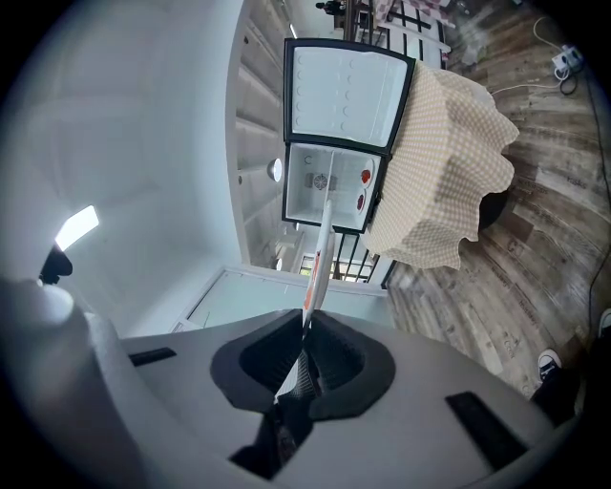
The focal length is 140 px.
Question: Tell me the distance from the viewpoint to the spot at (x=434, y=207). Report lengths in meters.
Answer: 0.312 m

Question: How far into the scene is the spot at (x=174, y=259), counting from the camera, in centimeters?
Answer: 193.1 cm

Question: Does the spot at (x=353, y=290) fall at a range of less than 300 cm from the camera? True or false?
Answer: true

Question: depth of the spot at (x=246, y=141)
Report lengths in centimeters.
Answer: 325.8 cm

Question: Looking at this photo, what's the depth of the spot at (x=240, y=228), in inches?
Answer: 75.0 in

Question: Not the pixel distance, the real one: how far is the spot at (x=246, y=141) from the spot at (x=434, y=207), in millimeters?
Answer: 4352 mm

